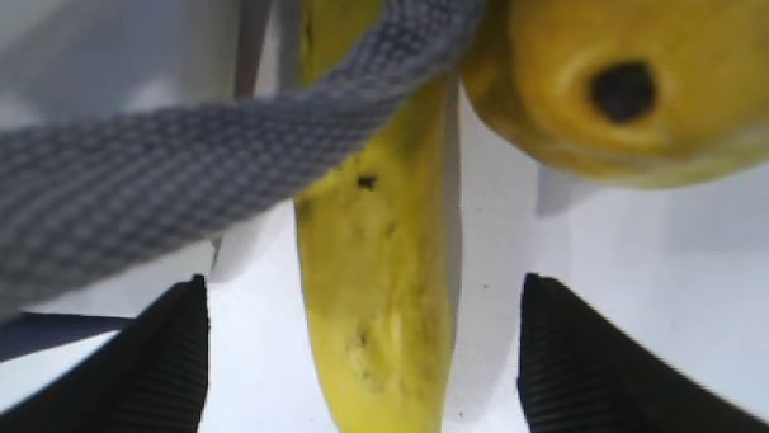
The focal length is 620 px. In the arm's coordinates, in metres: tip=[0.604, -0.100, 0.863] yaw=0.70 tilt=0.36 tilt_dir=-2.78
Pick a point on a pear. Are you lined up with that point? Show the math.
Pear: pixel (630, 60)
Going straight down, the gripper lands at: (359, 319)
Gap right in the picture ~ 0.040 m
Gap up in the picture ~ 0.054 m
Picture right, in the arm's axes = (cos(yaw), sin(yaw)) = (cos(0.70), sin(0.70)) = (0.765, 0.644)
Picture up, in the arm's axes = (-sin(yaw), cos(yaw)) = (-0.644, 0.765)
Move = gap right * picture right + gap up * picture up = 0.040 * (0.765, 0.644) + 0.054 * (-0.644, 0.765) = (-0.004, 0.067) m
Target = tip + move = (0.604, -0.100) + (-0.004, 0.067) = (0.600, -0.033) m
Length of the move = sqrt((-0.004)**2 + 0.067**2) = 0.067 m
Lined up (within 0.02 m)? 0.067 >= 0.02, so no
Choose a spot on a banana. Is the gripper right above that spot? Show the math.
Banana: pixel (382, 314)
Going straight down, the gripper lands at: (359, 319)
Gap right in the picture ~ 0.004 m
Gap up in the picture ~ 0.002 m
Picture right, in the arm's axes = (cos(yaw), sin(yaw)) = (cos(0.70), sin(0.70)) = (0.765, 0.644)
Picture up, in the arm's axes = (-sin(yaw), cos(yaw)) = (-0.644, 0.765)
Move = gap right * picture right + gap up * picture up = 0.004 * (0.765, 0.644) + 0.002 * (-0.644, 0.765) = (0.002, 0.004) m
Target = tip + move = (0.604, -0.100) + (0.002, 0.004) = (0.606, -0.096) m
Length of the move = sqrt(0.002**2 + 0.004**2) = 0.004 m
Lined up (within 0.02 m)? 0.004 < 0.02, so yes
